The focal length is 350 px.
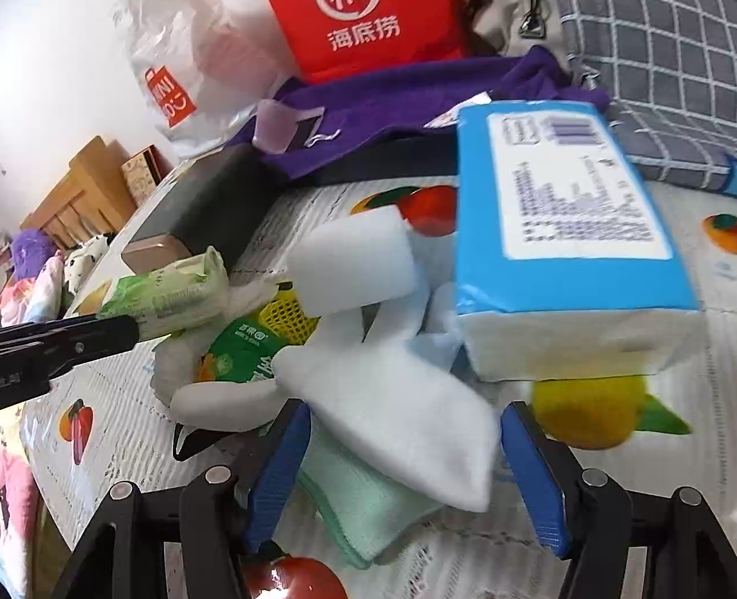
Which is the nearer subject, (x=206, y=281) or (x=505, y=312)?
(x=505, y=312)

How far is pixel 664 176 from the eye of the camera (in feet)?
0.558

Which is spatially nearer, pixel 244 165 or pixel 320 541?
pixel 320 541

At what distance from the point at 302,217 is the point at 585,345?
223mm

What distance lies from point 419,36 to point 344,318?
0.377 metres

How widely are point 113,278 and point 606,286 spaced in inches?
18.53

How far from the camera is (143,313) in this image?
0.517 ft

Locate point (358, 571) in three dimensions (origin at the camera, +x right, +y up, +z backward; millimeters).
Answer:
(-7, -109, -111)

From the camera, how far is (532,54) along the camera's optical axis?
25.6cm

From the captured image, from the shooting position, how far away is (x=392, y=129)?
8.82 inches

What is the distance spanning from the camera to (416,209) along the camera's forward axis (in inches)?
9.19

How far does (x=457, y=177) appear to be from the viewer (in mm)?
244

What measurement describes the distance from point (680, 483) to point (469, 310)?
0.384ft

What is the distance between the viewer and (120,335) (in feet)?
0.486

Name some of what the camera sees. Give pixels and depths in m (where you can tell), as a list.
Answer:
- green wrapper [243,349]: 0.165 m
- white cloth [398,412]: 0.117 m
- white sponge block [355,263]: 0.139 m
- grey checked cushion [667,57]
- blue tissue pack [559,235]: 0.109 m
- beige bag [507,6]

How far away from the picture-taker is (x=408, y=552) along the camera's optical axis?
11.1 cm

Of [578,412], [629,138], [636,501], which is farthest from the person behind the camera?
[629,138]

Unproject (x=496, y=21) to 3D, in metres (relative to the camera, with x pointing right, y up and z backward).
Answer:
(0.139, 0.335, -0.303)
